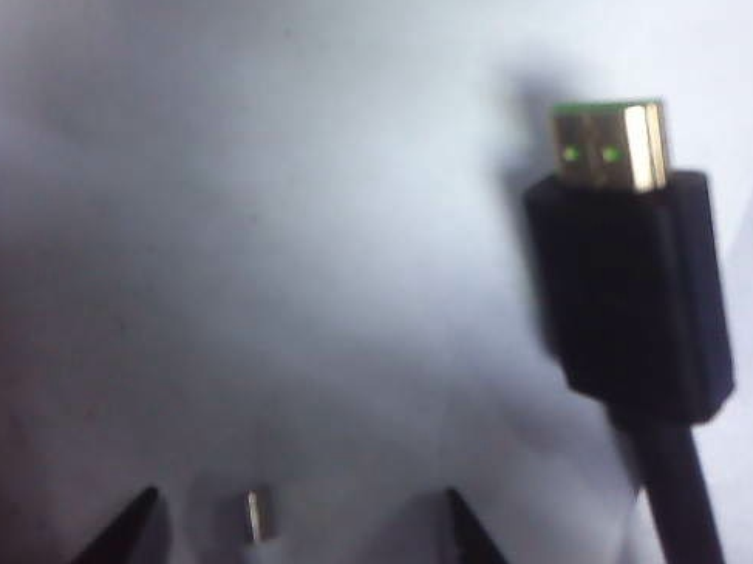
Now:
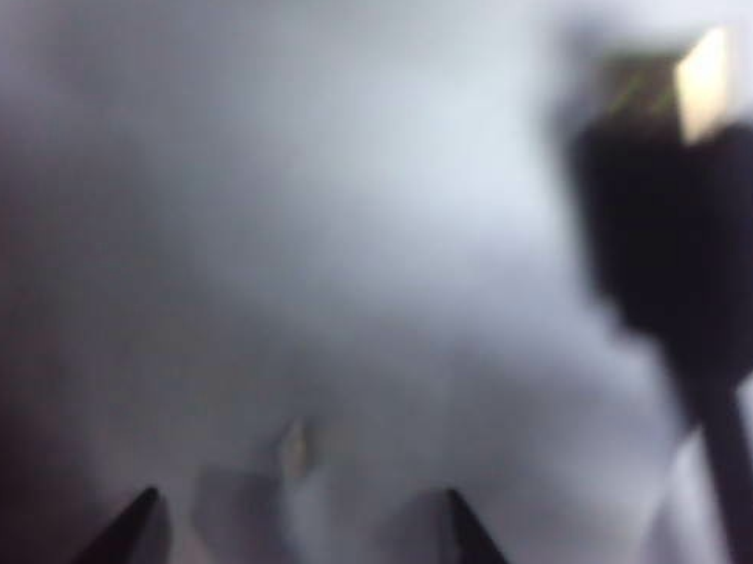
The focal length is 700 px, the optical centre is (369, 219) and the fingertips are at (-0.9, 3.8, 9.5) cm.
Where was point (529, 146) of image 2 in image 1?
[488, 196]
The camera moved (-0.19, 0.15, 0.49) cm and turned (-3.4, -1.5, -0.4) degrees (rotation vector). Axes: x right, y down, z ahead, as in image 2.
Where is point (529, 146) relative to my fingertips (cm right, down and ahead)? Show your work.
In image 1: (488, 196)
Lens distortion: small
Without the rotation = (488, 196) rotated by (3.4, 1.5, 0.4) degrees = (508, 155)
Parallax in x = 508 - 529 = -21 px
Pixels from centre = 508 - 369 = 139 px
Depth = (focal length * move right - pixels from centre * move ahead) / parallax = (700 * (-0.19) - 139 * 0.49) / (-21) = (-133 - 68.11) / (-21) = -201.11 / (-21) = 9.6 cm
Right of the camera = (x - centre x) * depth / focal length = (529 - 369) * 9.6 / 700 = 2.2 cm
Down from the camera = (y - centre y) * depth / focal length = (146 - 219) * 9.6 / 700 = -1.0 cm
From the fingertips = (right, down, depth) - fingertips = (2.2, -1.0, 9.6) - (-0.9, 3.8, 9.5) = (3.1, -4.8, 0.1) cm
Would the fingertips close on that exact spot? no
